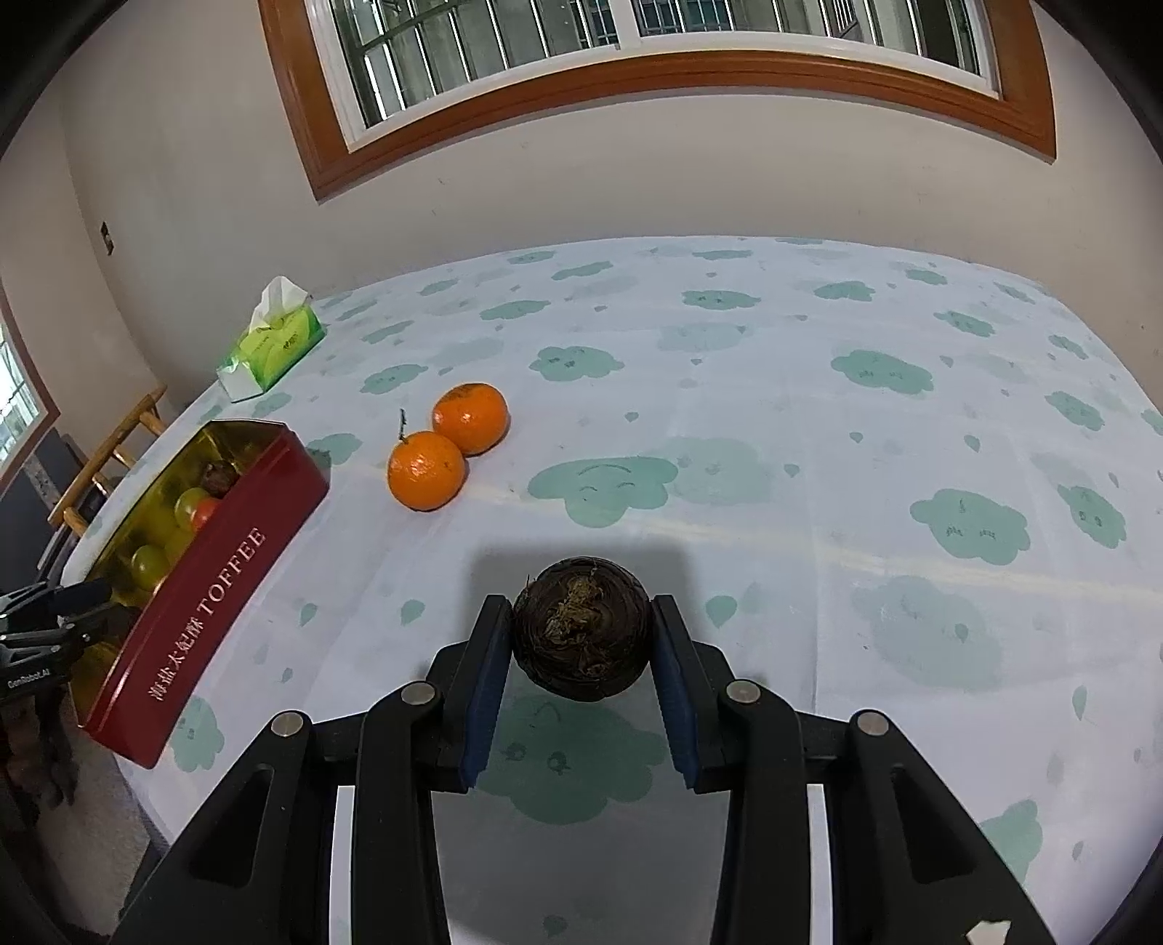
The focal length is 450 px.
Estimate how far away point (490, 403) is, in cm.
23.1
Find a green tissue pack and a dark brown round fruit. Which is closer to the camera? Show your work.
Green tissue pack: at (284, 329), depth ~ 44.7 cm
Dark brown round fruit: at (583, 624), depth ~ 10.4 cm
Compare the depths: 10.4 < 44.7
Answer: dark brown round fruit
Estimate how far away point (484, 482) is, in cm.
22.6
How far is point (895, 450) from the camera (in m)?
0.183
